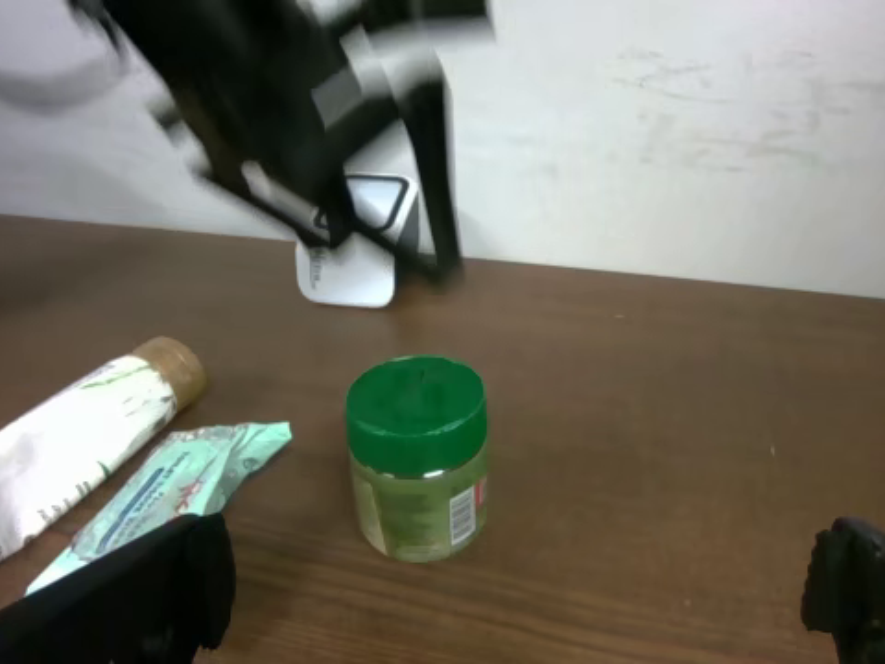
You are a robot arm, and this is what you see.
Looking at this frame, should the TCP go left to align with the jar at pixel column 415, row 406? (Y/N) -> Y
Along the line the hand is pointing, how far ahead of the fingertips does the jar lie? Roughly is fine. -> about 164 mm
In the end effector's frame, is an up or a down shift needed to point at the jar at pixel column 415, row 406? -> down
